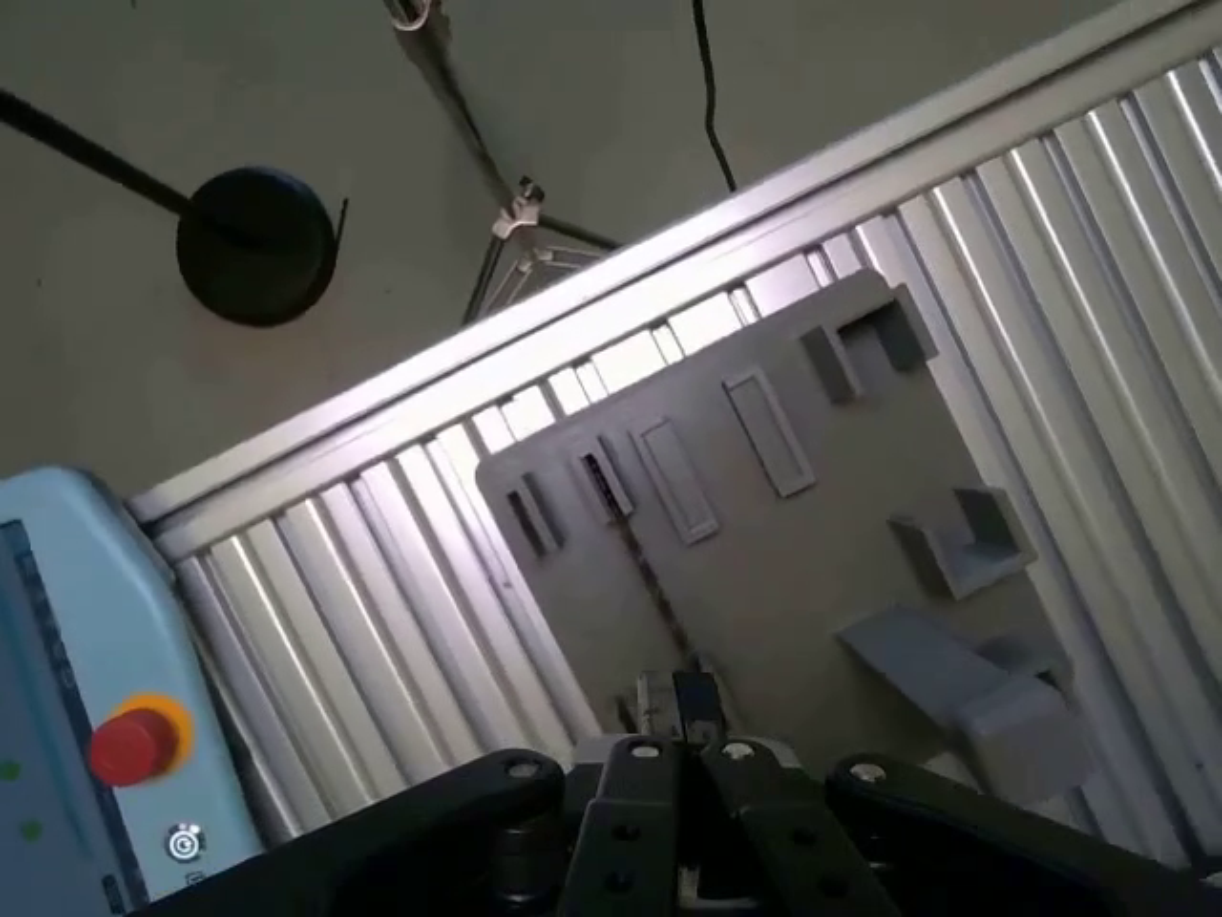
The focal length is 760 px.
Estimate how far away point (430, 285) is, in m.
1.15
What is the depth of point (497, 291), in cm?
95.8
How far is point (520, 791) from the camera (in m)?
0.11
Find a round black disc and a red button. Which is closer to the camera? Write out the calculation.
Round black disc: pixel (256, 262), depth: about 111.5 cm
Red button: pixel (134, 746), depth: about 30.2 cm
Depths: 30.2 < 111.5
Closer to the camera: red button
